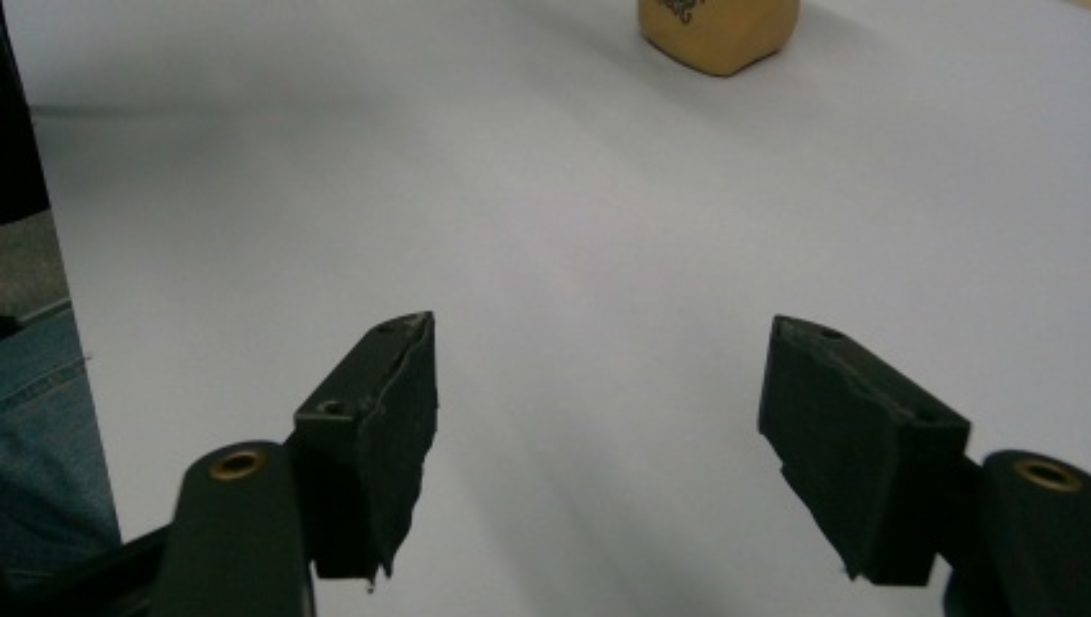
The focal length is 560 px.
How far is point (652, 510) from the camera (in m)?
0.168
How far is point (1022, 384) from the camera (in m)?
0.178
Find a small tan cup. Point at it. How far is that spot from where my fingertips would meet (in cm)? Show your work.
Where the fingertips would meet: at (589, 341), depth ≈ 11.2 cm
Small tan cup: at (716, 34), depth ≈ 27.4 cm
Forward = object depth − fingertip depth = 27.4 − 11.2 = 16.2 cm
Right of the fingertips ≈ 7.6 cm
Down from the fingertips ≈ -14.1 cm
Total distance = √(forward² + right² + down²) = √(16.2² + 7.6² + (-14.1)²) = 22.8 cm
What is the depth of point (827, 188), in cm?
23.8
